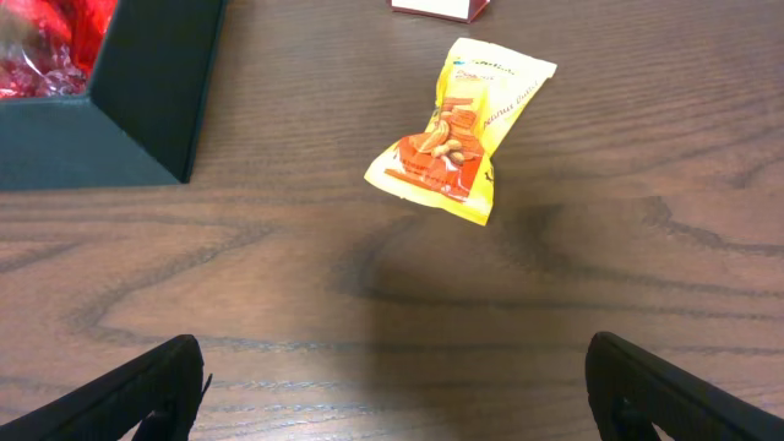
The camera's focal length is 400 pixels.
On which side, left or right, of the fingers is the yellow snack packet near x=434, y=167? -> Right
how far in front of the tool tip is the yellow snack packet, along the approach
Give it in centimetres. -> 11.8 cm
In the image seen by the wrist camera, must the arm shift upward or downward to aim at the yellow snack packet? -> Up
